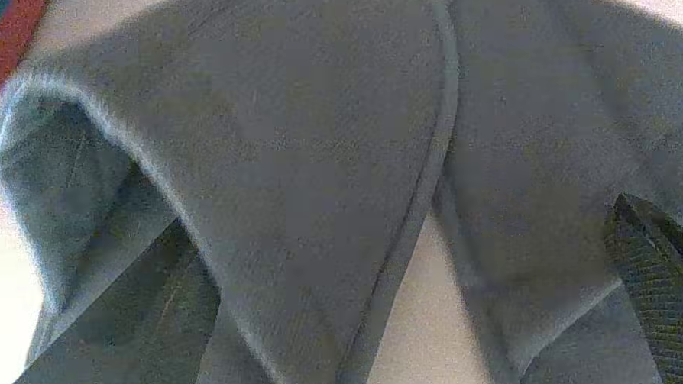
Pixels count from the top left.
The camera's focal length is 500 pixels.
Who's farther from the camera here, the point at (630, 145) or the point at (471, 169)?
My answer is the point at (471, 169).
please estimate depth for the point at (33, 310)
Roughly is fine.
Roughly 16cm.
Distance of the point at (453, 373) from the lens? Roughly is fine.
It's about 15cm away.
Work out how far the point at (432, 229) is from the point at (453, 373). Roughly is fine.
Looks like 5cm.
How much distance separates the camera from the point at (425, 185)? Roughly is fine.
Approximately 16cm.
